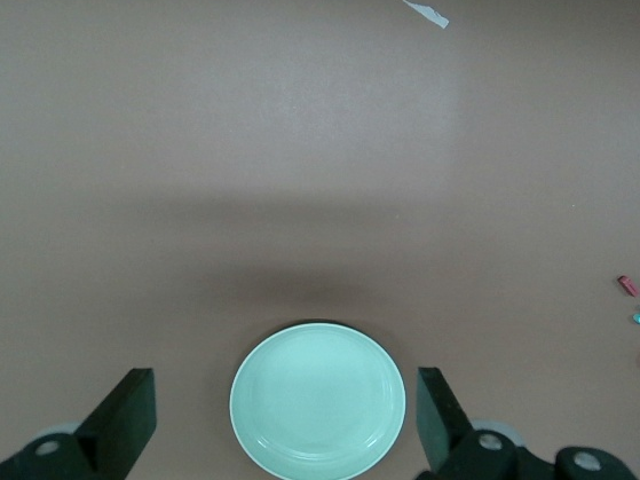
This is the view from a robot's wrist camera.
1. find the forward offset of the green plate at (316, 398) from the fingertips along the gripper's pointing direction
0.338 m.
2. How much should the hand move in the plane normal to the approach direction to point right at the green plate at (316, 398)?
0.012 m right, then 0.188 m down.
